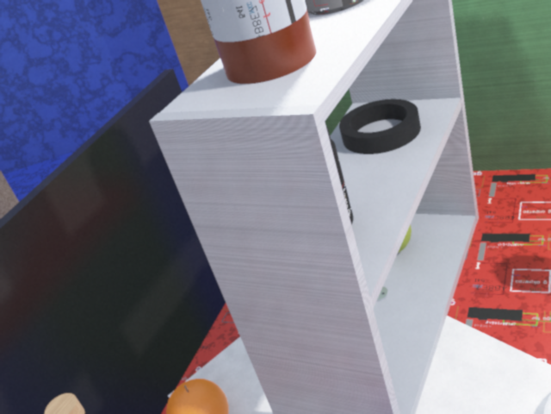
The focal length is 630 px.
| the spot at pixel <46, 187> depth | 93 centimetres. |
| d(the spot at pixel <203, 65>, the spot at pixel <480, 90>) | 177 centimetres. |
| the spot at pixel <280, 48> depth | 54 centimetres. |
